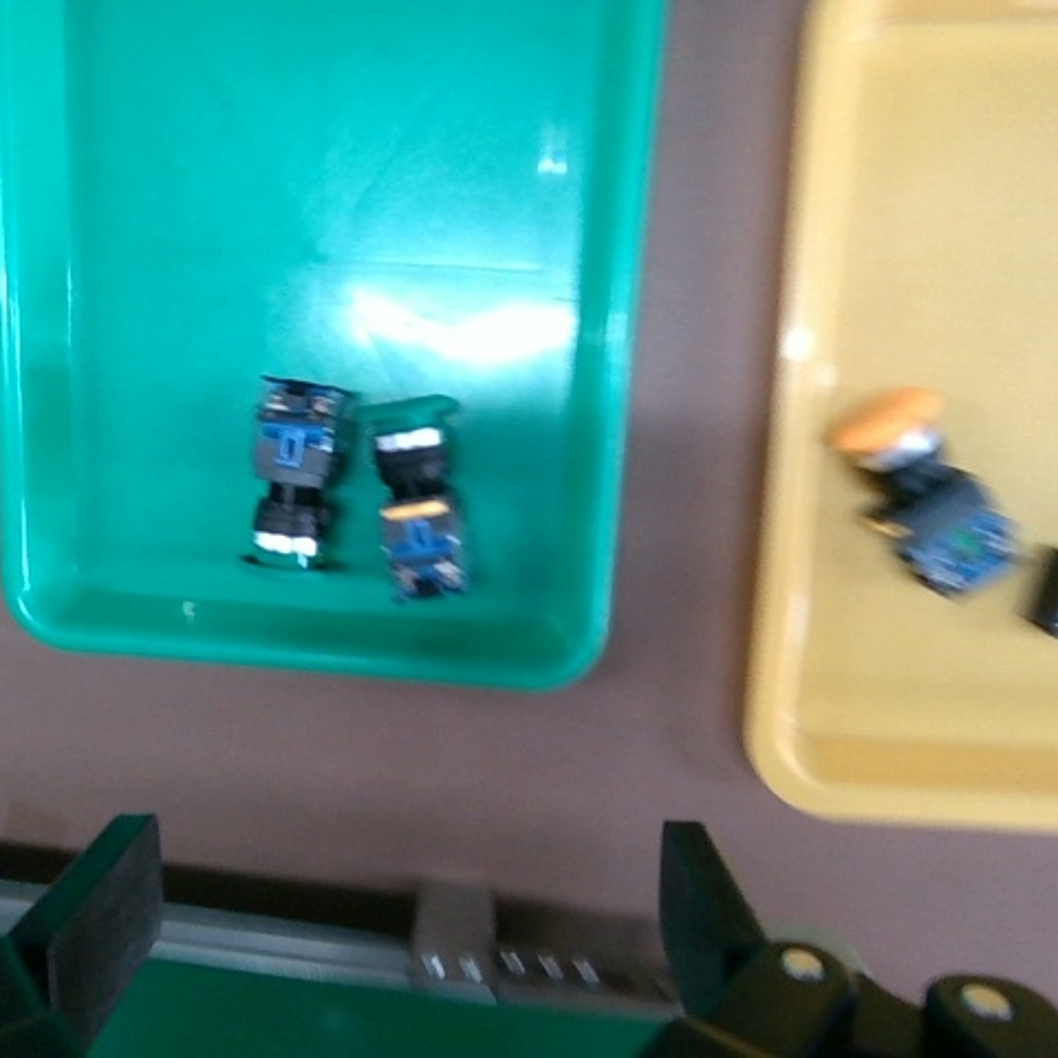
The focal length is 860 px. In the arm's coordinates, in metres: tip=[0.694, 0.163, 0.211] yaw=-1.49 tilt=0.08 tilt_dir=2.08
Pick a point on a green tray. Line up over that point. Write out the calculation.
Green tray: at (378, 199)
Spot straight below the gripper: (478, 599)
Gap right in the image ~ -0.039 m
Gap up in the image ~ 0.166 m
Image right, in the arm's axes = (cos(yaw), sin(yaw)) = (cos(-1.49), sin(-1.49)) = (0.081, -0.997)
Image up, in the arm's axes = (-sin(yaw), cos(yaw)) = (0.997, 0.081)
Move = gap right * image right + gap up * image up = -0.039 * (0.081, -0.997) + 0.166 * (0.997, 0.081) = (0.162, 0.052) m
Target = tip + move = (0.694, 0.163) + (0.162, 0.052) = (0.856, 0.215) m
Length of the move = sqrt(0.162**2 + 0.052**2) = 0.170 m
Lined up already (within 0.02 m)? 0.170 >= 0.02, so no
